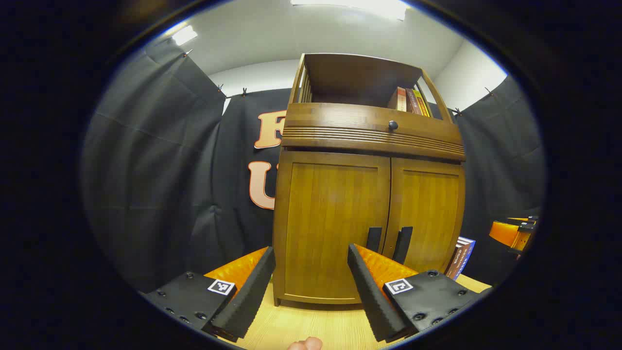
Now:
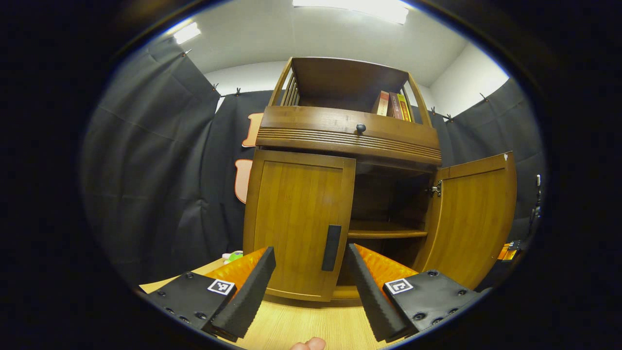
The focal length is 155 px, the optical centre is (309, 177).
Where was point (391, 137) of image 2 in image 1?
[420, 134]
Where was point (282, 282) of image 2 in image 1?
[315, 287]
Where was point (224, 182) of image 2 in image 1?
[237, 186]
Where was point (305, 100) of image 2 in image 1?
[318, 98]
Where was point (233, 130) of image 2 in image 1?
[243, 131]
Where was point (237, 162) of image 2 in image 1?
[250, 165]
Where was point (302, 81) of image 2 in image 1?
[315, 78]
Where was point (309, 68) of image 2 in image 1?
[322, 64]
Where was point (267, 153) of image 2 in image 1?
[295, 154]
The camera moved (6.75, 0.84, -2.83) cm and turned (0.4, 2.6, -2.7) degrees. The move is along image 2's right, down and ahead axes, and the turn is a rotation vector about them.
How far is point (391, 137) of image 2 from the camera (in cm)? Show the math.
Match in image 1: (420, 134)
Lens distortion: too large to triangulate
Estimated depth ≈ 39.1 cm
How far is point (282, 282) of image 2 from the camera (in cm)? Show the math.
Match in image 1: (315, 287)
Lens distortion: too large to triangulate
Estimated depth ≈ 36.8 cm
